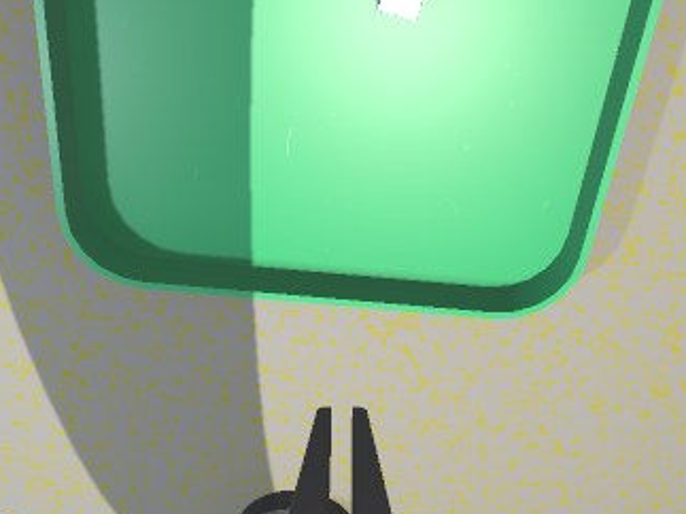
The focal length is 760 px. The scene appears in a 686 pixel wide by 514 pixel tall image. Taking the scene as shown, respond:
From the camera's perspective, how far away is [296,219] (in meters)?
0.432

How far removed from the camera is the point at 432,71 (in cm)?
38.6

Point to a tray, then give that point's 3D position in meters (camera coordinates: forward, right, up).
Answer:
(334, 105), at (0.396, -0.004, 0.080)

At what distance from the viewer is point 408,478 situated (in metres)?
0.540

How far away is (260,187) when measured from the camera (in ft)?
1.385

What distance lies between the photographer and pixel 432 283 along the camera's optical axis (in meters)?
0.450

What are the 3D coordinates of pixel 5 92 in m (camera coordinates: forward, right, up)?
(0.401, -0.179, 0.087)

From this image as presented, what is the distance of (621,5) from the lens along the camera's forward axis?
36.6 cm

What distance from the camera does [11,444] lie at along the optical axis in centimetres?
53.2

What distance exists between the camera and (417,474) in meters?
0.538
